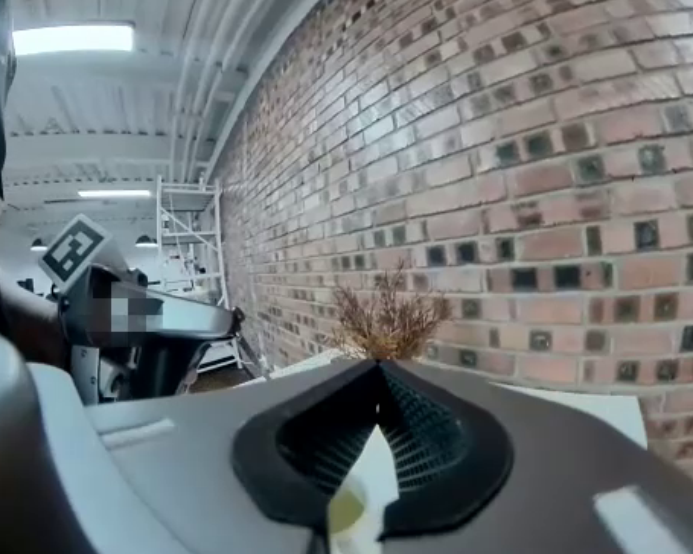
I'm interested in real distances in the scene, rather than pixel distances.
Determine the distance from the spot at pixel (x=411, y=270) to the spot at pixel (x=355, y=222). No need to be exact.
9 inches
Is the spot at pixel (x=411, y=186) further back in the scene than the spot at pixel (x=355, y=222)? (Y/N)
N
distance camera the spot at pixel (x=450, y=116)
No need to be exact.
16 inches
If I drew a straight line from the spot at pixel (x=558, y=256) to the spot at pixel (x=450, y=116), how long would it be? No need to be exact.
14 inches
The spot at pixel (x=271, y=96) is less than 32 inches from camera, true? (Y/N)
N
